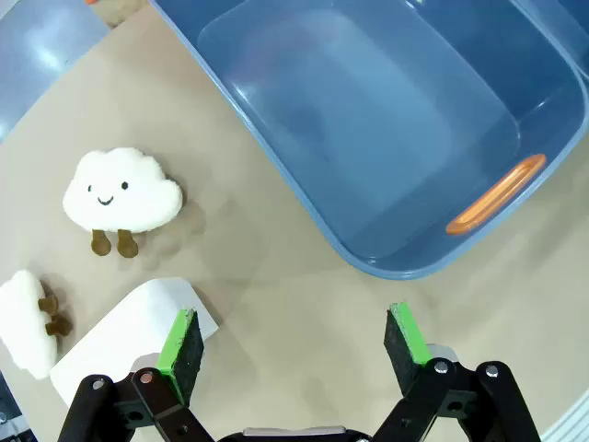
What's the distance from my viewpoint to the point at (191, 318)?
About 13.2 cm.
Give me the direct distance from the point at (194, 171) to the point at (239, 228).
About 6.2 cm.
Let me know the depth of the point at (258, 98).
About 25.4 cm.
